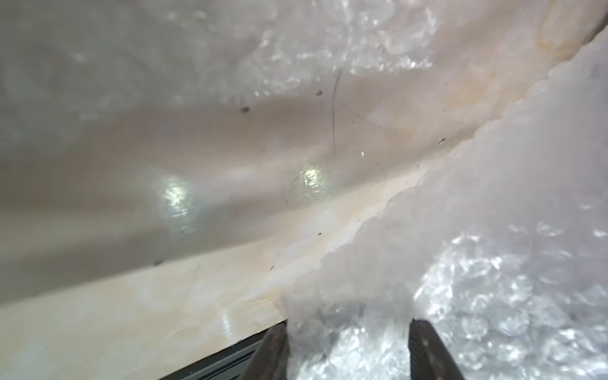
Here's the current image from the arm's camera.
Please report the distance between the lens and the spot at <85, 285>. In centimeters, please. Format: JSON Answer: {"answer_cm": 8}
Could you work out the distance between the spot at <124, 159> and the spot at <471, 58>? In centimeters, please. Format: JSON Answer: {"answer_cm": 9}
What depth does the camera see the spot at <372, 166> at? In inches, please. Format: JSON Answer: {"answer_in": 4}
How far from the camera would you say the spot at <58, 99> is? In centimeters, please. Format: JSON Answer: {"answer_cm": 5}
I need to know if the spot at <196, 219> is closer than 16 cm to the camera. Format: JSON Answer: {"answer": true}
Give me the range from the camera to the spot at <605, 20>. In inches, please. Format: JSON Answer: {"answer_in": 5}
